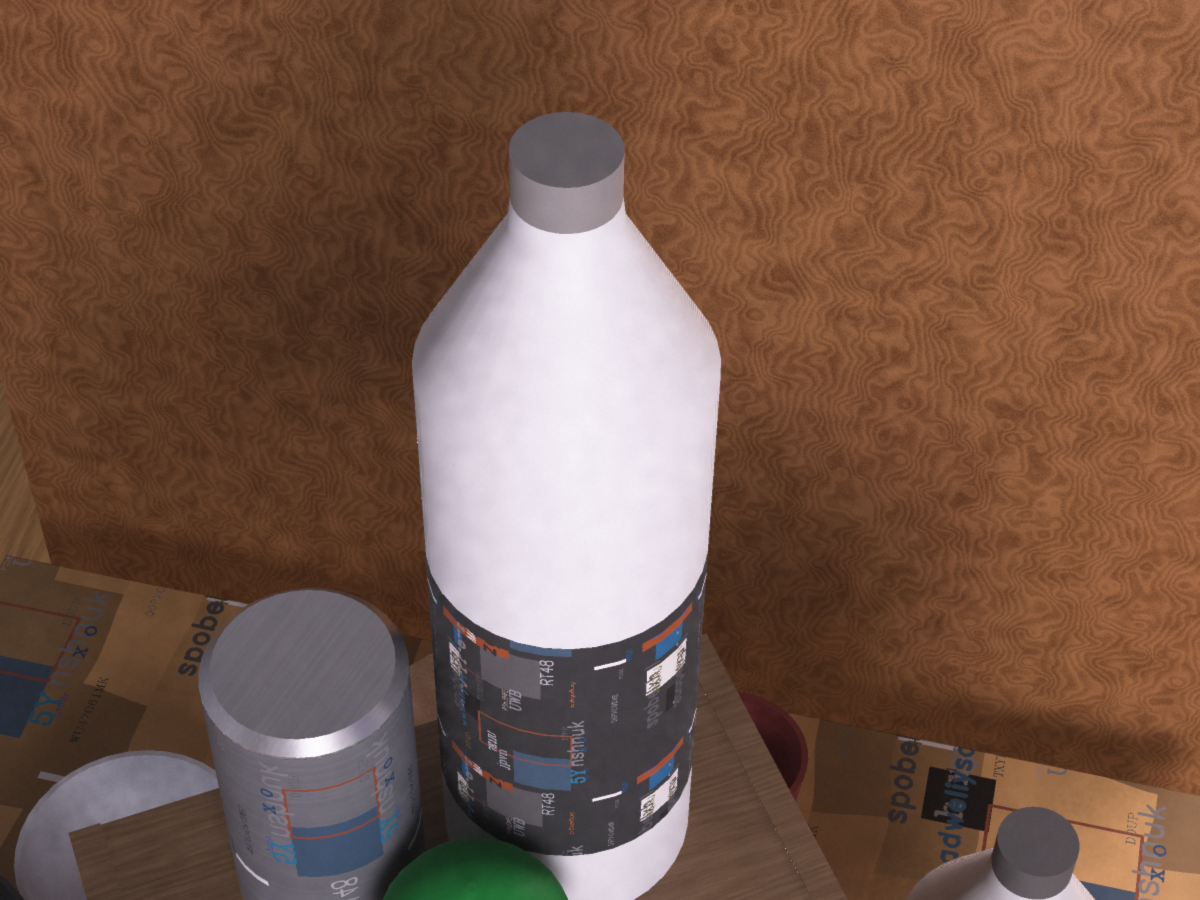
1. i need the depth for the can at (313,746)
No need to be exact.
About 69 cm.
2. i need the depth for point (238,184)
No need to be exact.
About 113 cm.
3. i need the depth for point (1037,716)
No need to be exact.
About 129 cm.
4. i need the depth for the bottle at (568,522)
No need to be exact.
About 63 cm.
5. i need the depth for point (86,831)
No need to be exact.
About 81 cm.
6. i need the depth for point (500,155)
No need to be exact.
About 107 cm.
